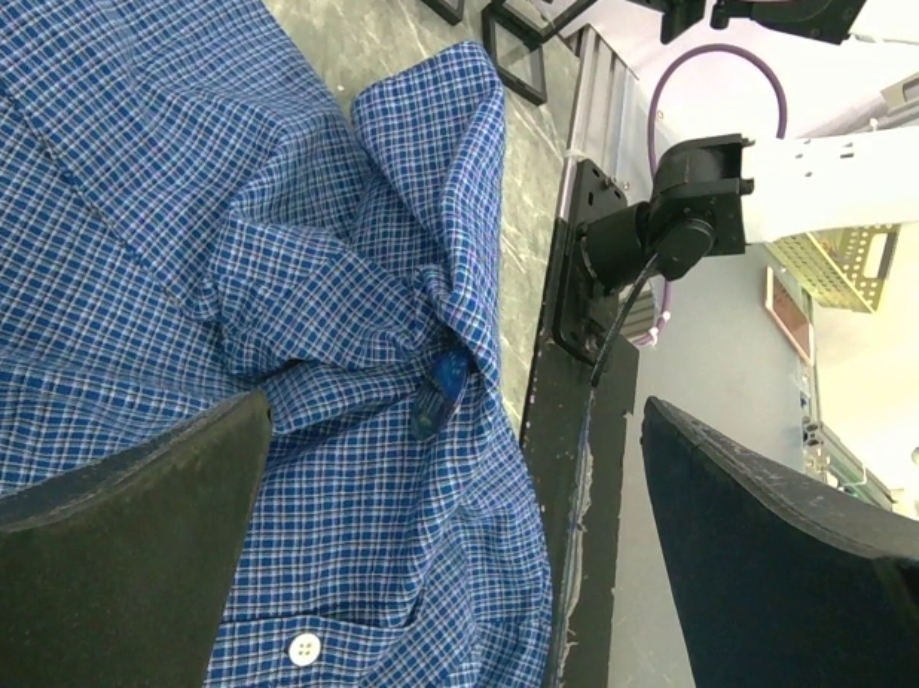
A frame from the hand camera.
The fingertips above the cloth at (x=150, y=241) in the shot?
Nope
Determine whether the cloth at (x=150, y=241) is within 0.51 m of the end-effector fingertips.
Yep
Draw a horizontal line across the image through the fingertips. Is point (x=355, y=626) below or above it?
Below
